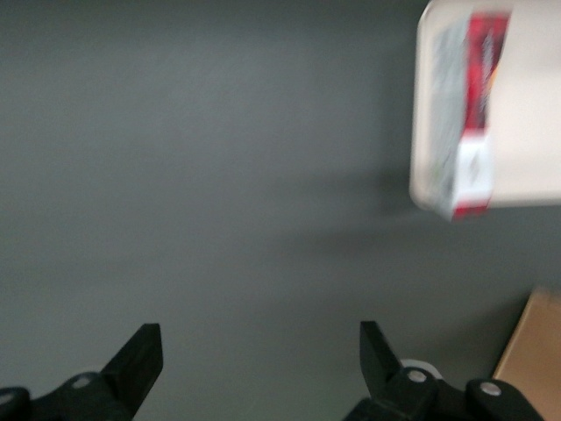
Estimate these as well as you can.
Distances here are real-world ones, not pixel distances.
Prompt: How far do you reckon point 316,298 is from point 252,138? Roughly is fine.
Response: My estimate is 26 cm.

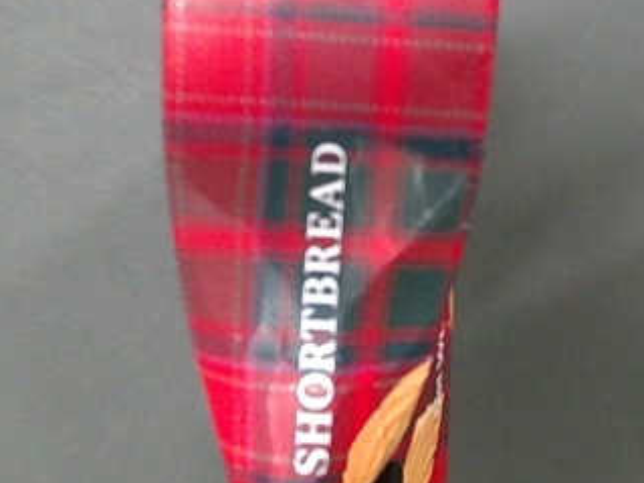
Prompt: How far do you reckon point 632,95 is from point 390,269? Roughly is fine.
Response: My estimate is 14 cm.

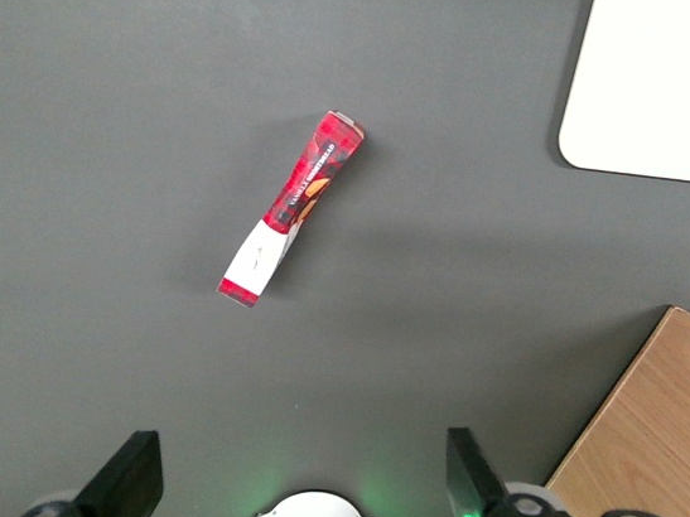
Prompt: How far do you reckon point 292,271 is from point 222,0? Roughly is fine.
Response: My estimate is 30 cm.

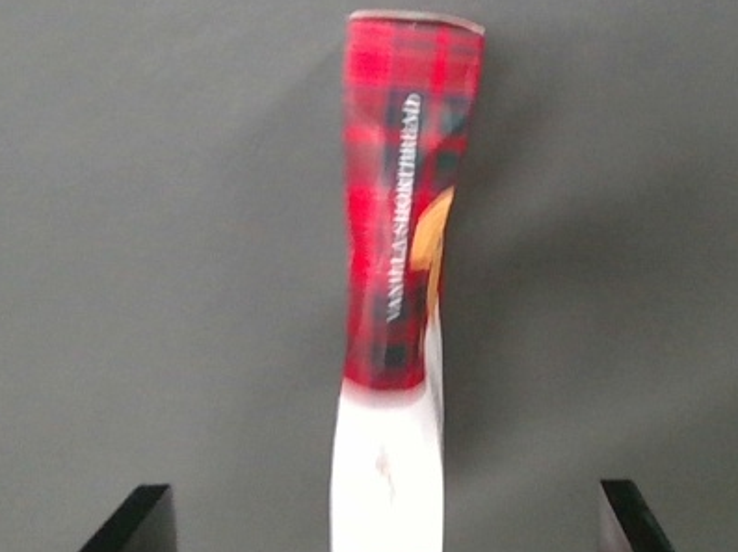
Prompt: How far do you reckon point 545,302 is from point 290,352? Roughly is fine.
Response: My estimate is 12 cm.

